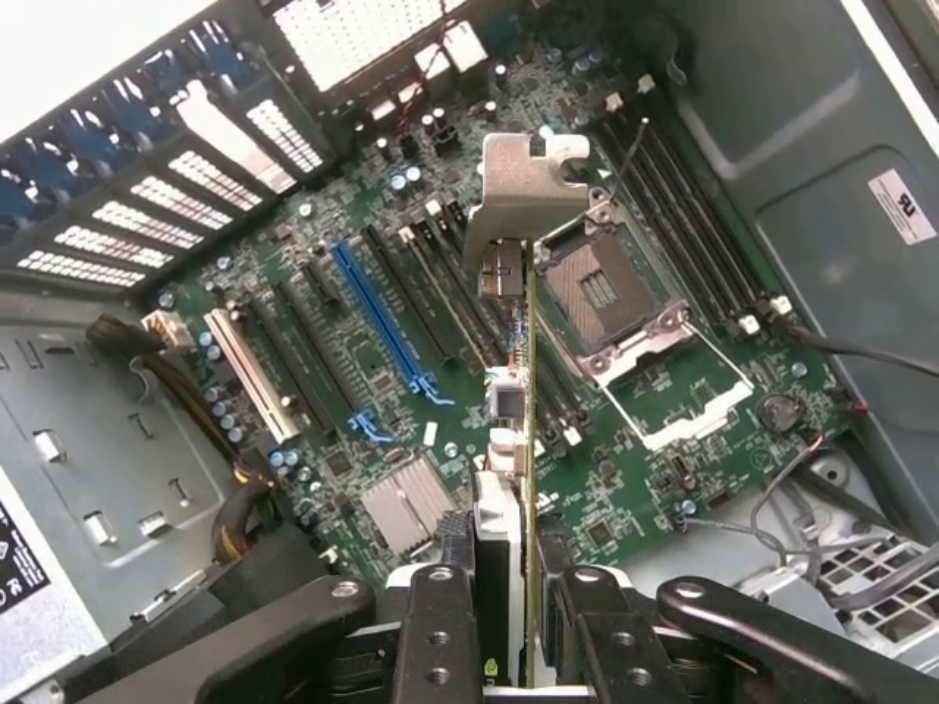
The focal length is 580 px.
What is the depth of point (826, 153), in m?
0.244
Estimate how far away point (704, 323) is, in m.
0.330
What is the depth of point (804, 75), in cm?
23.4
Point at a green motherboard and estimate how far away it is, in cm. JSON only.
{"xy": [618, 492], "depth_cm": 33.4}
